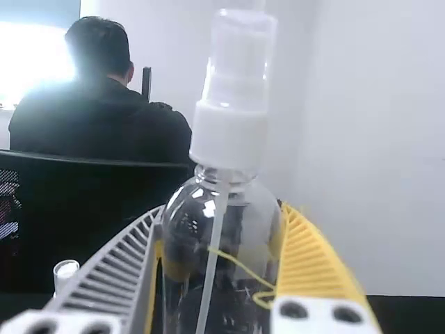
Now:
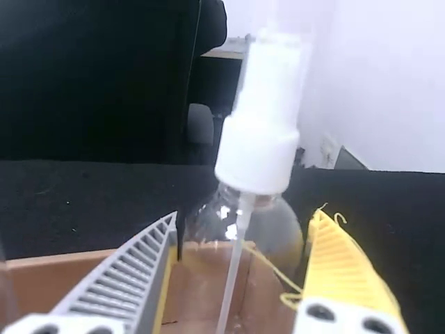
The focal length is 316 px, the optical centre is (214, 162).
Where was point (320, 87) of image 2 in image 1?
hidden
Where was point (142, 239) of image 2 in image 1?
on the gripper
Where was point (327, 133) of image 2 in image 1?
hidden
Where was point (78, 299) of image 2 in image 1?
on the gripper
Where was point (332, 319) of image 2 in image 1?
on the gripper
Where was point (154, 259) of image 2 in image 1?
on the gripper
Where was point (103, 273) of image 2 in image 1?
on the gripper
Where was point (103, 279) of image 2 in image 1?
on the gripper
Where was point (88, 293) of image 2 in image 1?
on the gripper
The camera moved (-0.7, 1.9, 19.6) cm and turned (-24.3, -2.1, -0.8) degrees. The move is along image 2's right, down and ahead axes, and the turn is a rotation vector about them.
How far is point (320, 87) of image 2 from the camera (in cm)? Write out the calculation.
Same point in image 1: hidden, so can't triangulate
Depth ≈ 137.9 cm
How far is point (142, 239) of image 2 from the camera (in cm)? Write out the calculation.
Same point in image 1: it moves with the camera, so can't triangulate
Depth ≈ 10.5 cm
